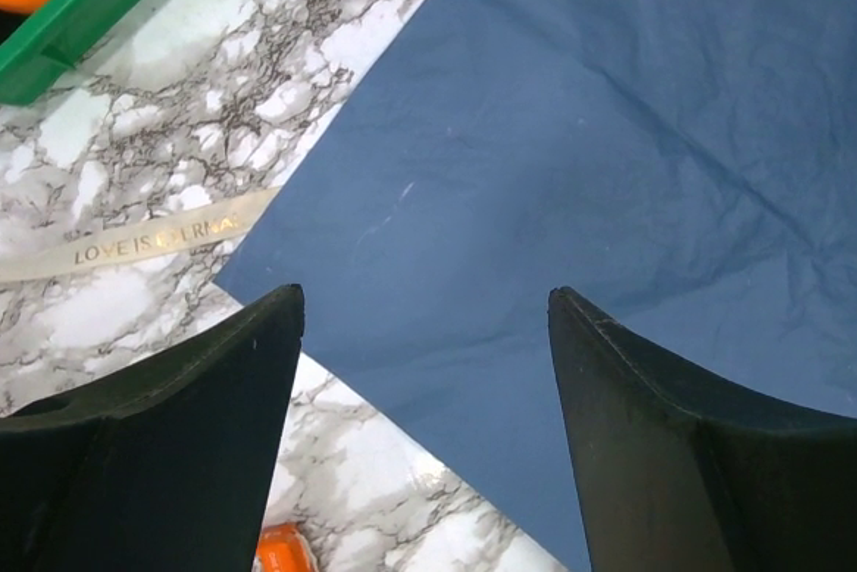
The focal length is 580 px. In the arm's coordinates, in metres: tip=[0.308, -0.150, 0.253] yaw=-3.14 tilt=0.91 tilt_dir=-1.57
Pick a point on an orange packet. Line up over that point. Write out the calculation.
Orange packet: at (282, 546)
Spot straight below the gripper: (440, 265)
Error right in the picture ≈ -0.101 m
Error up in the picture ≈ -0.181 m
Picture right, in the arm's axes = (cos(yaw), sin(yaw)) = (cos(-3.14), sin(-3.14)) = (-1.000, -0.002)
Picture up, in the arm's axes = (-sin(yaw), cos(yaw)) = (0.002, -1.000)
Move = error right × picture right + error up × picture up = -0.101 × (-1.000, -0.002) + (-0.181) × (0.002, -1.000) = (0.101, 0.181) m
New position = tip + move = (0.308, -0.150) + (0.101, 0.181) = (0.409, 0.031) m
Length of the move = √(0.101² + 0.181²) = 0.207 m
Lined up to begin with (within 0.02 m)? 0.207 ≥ 0.02, so no
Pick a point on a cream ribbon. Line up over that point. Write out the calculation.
Cream ribbon: at (224, 219)
Spot straight below the gripper: (440, 265)
Error right in the picture ≈ -0.145 m
Error up in the picture ≈ 0.030 m
Picture right, in the arm's axes = (cos(yaw), sin(yaw)) = (cos(-3.14), sin(-3.14)) = (-1.000, -0.002)
Picture up, in the arm's axes = (-sin(yaw), cos(yaw)) = (0.002, -1.000)
Move = error right × picture right + error up × picture up = -0.145 × (-1.000, -0.002) + 0.030 × (0.002, -1.000) = (0.145, -0.030) m
New position = tip + move = (0.308, -0.150) + (0.145, -0.030) = (0.453, -0.180) m
Length of the move = √(0.145² + (-0.030)²) = 0.148 m
Lined up to begin with (within 0.02 m)? 0.148 ≥ 0.02, so no
